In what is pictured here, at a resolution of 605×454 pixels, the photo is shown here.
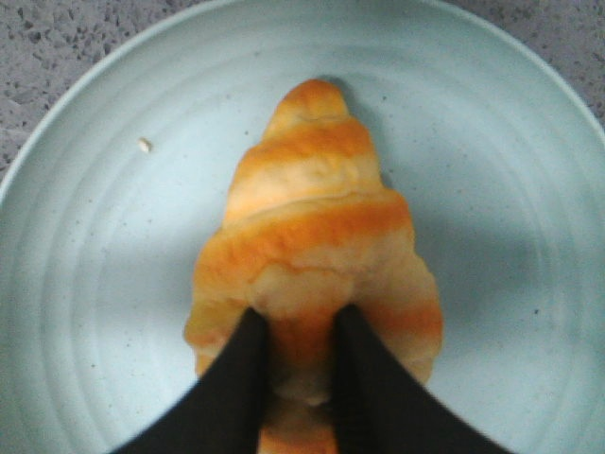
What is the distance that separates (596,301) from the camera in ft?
0.517

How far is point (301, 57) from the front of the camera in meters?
0.147

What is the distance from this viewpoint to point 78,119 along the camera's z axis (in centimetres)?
12.9

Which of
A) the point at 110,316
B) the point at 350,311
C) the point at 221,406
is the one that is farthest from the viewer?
the point at 110,316

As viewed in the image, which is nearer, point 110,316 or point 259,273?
point 259,273

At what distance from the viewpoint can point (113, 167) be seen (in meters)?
0.145

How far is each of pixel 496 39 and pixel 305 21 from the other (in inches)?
2.18

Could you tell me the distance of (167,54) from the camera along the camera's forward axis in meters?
0.133

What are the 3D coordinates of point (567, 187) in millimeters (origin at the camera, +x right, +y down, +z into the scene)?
(87, -9, 153)

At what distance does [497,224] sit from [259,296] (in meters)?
0.096

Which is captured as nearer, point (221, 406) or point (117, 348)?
point (221, 406)

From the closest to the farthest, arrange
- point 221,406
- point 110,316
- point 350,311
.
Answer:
point 221,406, point 350,311, point 110,316

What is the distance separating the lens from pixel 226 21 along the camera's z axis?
13.2cm

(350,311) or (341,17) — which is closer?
(350,311)

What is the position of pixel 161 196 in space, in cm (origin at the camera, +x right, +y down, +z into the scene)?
(-4.5, -0.6, 15.1)

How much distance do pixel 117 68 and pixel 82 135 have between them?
0.072 feet

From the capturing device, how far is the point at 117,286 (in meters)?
0.152

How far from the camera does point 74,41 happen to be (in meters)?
0.149

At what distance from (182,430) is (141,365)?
0.320 feet

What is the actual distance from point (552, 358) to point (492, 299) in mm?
30

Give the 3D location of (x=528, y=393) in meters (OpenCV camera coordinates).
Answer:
(0.082, 0.064, 0.168)

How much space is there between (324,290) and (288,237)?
0.016 metres

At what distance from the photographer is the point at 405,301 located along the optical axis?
122 mm
